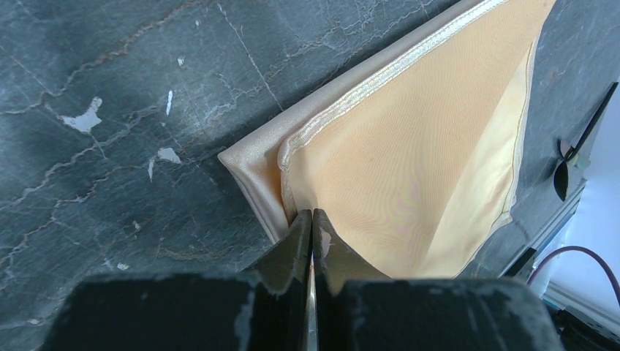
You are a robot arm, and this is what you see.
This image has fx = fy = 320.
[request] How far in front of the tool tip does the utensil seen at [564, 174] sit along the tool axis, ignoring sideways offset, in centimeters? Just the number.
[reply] 16.5
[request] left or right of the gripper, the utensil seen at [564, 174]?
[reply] right
